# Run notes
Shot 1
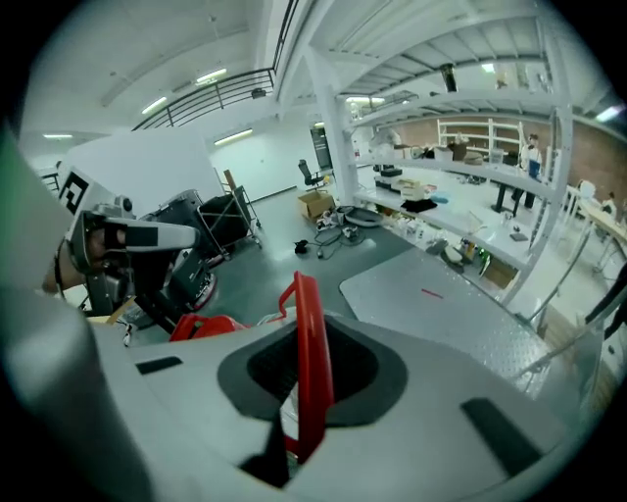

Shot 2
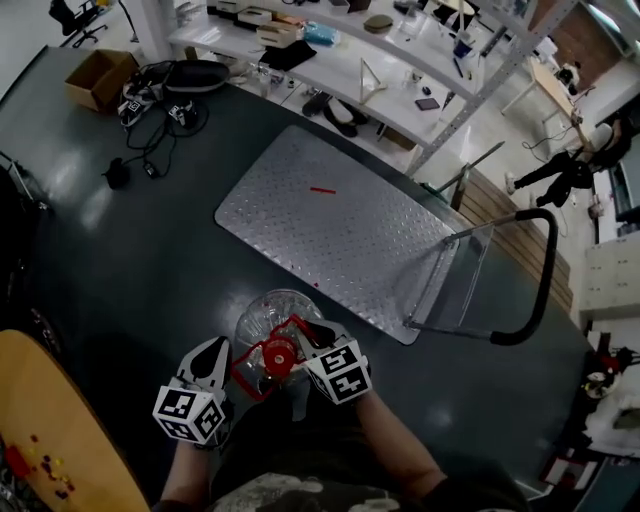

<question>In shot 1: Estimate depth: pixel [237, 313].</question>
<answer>Maybe 1.10 meters.</answer>
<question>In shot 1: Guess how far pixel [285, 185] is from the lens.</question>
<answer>I'd say 5.25 meters.</answer>
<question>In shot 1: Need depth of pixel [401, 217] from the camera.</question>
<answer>I'd say 1.85 meters.</answer>
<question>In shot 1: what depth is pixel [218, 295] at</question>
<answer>Pixel [218, 295] sits about 1.33 meters away.</answer>
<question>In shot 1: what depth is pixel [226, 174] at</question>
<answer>Estimated at 3.36 meters.</answer>
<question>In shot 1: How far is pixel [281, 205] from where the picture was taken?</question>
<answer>Roughly 3.57 meters from the viewpoint.</answer>
